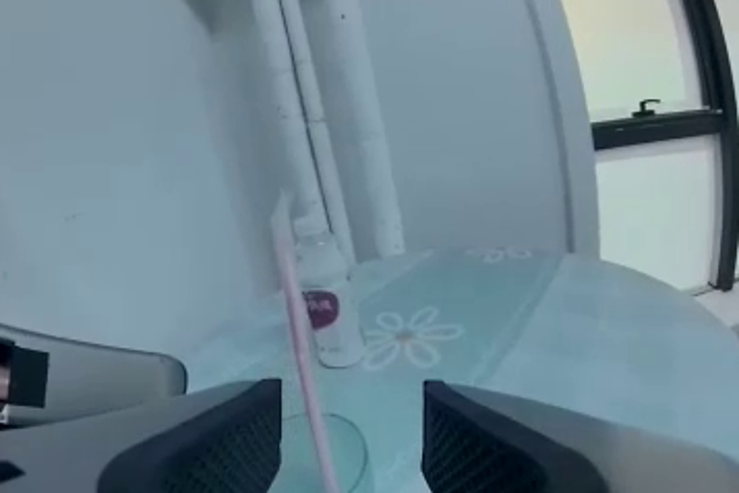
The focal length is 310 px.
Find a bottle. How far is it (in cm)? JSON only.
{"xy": [326, 282], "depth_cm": 35.5}
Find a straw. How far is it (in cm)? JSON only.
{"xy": [315, 431], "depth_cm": 16.5}
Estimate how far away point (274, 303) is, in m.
0.64
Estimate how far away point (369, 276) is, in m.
0.67
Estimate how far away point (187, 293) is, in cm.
72.3
